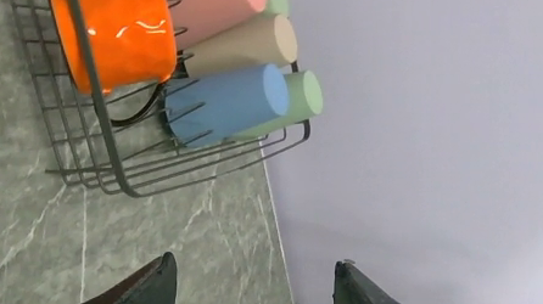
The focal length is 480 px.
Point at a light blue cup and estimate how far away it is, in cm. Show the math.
Location: (244, 100)
Endpoints: (167, 118), (288, 95)
Span in pixels = √((288 − 167)² + (118 − 95)²) = 123 px
True span ≈ 14.5 cm
Depth = focal length × true span / span in pixels = 480 × 14.5 / 123 = 56.6 cm
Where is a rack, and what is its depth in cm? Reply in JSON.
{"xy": [138, 161], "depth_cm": 55.5}
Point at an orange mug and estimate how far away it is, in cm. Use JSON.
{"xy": [124, 10], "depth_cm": 37.2}
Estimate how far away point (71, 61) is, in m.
0.37
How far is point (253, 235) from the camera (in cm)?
77.1
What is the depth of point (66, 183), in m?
0.46
